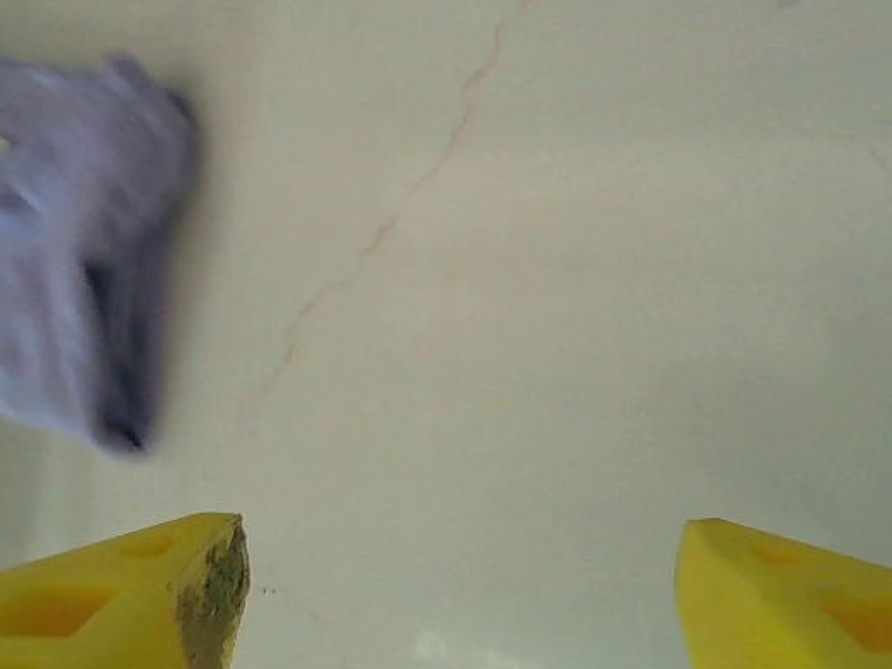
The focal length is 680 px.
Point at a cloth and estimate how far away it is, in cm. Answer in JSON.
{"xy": [50, 174], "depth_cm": 27.9}
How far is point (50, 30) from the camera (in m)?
0.333
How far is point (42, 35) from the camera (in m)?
0.336
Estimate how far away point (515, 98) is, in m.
0.205
